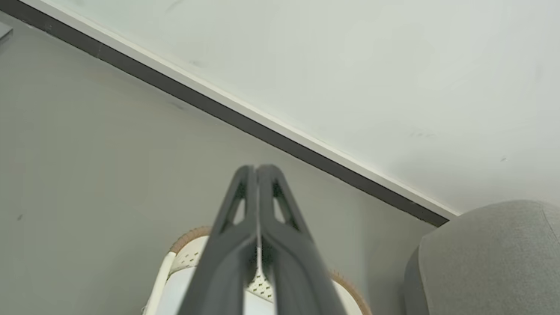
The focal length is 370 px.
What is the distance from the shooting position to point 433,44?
2.216 ft

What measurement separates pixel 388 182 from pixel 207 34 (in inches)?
21.64

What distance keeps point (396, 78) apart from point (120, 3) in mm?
546

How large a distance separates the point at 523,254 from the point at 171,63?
0.69 meters

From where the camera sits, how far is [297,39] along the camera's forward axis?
683 millimetres

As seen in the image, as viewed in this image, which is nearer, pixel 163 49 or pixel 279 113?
pixel 163 49

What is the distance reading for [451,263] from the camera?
0.65 metres

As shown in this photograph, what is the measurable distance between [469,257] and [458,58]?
1.158 ft

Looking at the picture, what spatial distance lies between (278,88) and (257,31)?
0.13m

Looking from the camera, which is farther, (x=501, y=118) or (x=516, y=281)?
(x=501, y=118)

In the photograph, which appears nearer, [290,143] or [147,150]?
[147,150]

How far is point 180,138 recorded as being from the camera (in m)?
0.72

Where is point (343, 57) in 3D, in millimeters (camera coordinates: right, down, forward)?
(119, -191, 702)

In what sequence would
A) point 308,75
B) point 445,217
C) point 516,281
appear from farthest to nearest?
point 445,217
point 308,75
point 516,281

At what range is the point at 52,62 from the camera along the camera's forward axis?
0.66m

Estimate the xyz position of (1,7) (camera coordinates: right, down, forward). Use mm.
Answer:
(-542, -292, 648)

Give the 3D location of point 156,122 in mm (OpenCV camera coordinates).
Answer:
(-246, -70, 712)

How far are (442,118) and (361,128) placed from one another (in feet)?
0.54

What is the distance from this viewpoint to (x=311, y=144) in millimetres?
843

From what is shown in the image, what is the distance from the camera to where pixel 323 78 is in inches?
29.00

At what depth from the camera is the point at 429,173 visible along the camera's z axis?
896 millimetres

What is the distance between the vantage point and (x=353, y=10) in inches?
25.26

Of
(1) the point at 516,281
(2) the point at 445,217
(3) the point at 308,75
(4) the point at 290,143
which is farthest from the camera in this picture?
(2) the point at 445,217
